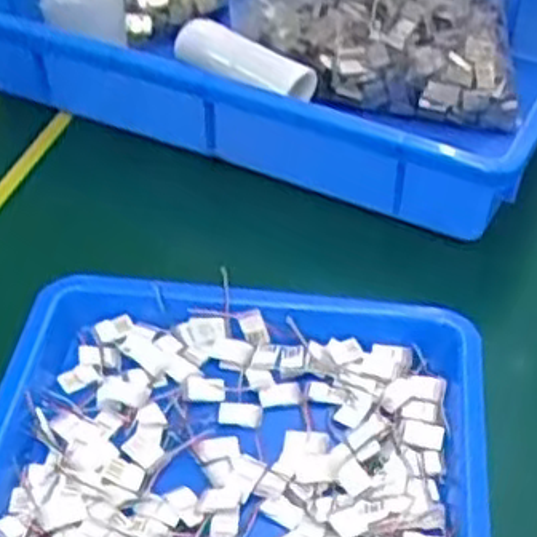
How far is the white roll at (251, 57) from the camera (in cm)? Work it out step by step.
Edges: (177, 33), (315, 88)
Physical size ≈ 9.9 cm
Apparent size = √((315 − 177)² + (88 − 33)²) = 149 px
Focal length ≈ 940 px
Distance from the camera = focal length × physical size ÷ apparent size = 940 × 9.9 ÷ 149 = 62.5 cm
